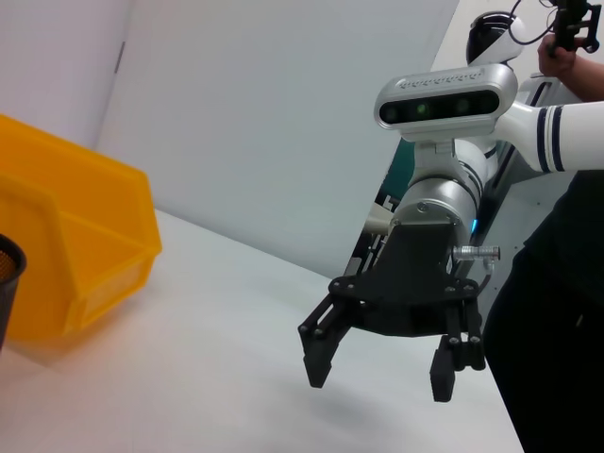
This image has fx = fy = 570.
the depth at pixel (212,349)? Looks like 19.8 inches.
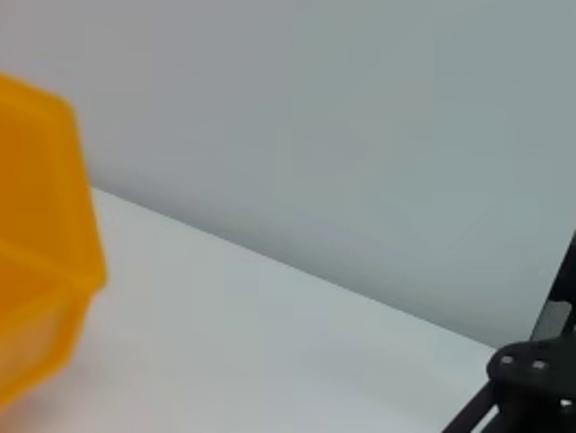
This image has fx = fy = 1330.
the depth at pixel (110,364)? Looks like 23.7 inches.
